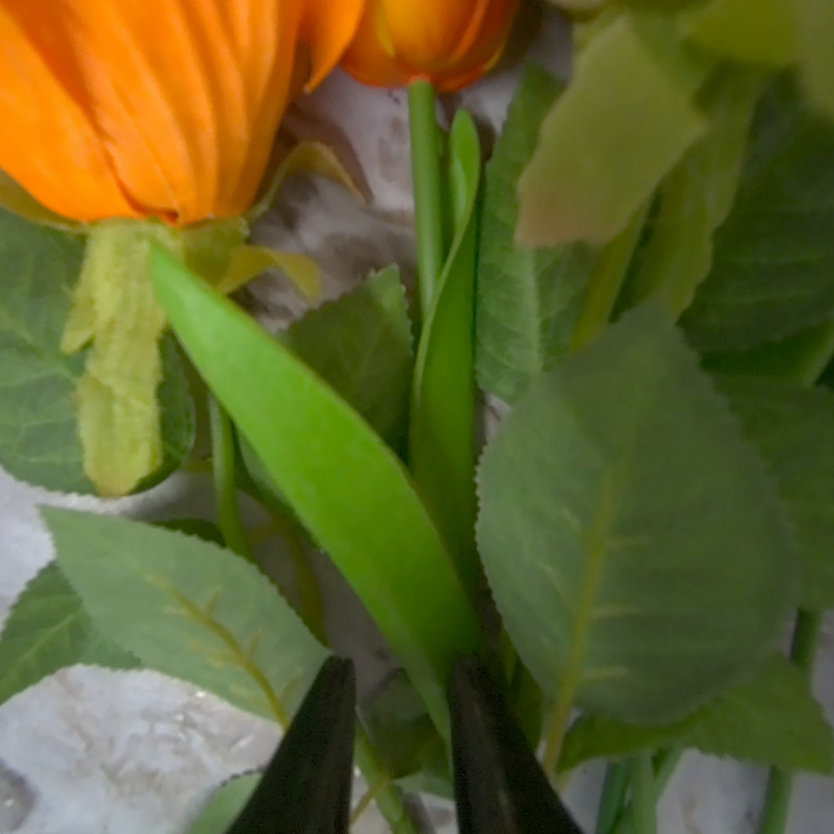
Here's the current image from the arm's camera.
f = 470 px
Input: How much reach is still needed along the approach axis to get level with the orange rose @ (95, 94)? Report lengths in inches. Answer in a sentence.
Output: To be level with the orange rose @ (95, 94), the gripper must still advance 0.2 in.
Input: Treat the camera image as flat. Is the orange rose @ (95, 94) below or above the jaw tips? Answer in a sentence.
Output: The orange rose @ (95, 94) appears above the jaw tips in the camera image.
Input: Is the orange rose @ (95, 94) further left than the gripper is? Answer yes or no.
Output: Yes
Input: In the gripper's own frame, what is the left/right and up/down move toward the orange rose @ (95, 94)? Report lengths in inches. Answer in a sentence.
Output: The alignment correction needed for the orange rose @ (95, 94) in the end effector's frame is 1.5 in left and 3.7 in up.
